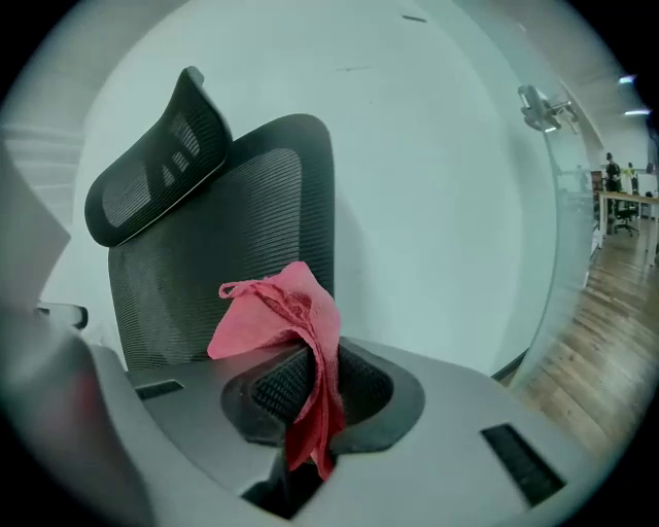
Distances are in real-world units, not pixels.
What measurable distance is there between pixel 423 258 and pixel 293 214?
0.705ft

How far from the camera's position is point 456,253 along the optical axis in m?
0.238

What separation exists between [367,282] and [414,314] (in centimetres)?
9.5

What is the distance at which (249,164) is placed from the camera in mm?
161

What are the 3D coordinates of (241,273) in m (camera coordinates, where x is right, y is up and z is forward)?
(-0.101, -0.014, 0.165)

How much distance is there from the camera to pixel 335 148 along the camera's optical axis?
22.9cm

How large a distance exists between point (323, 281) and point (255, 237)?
9.0cm

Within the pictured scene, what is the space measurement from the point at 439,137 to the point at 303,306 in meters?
0.369

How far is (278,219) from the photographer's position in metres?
0.158

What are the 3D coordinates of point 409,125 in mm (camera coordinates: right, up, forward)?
(147, 250, 212)

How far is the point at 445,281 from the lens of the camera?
0.753 ft

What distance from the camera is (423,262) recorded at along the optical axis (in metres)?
0.235

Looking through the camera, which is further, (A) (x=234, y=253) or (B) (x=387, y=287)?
(B) (x=387, y=287)

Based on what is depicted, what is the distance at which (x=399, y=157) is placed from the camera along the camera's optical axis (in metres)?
0.229

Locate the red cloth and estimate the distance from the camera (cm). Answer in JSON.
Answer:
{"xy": [321, 331], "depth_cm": 9.5}

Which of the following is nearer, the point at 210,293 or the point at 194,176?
the point at 194,176

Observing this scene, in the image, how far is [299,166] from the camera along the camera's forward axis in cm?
15.3

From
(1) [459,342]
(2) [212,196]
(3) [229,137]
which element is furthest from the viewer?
(1) [459,342]

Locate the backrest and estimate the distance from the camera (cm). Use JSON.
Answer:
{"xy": [269, 238], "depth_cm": 16.0}
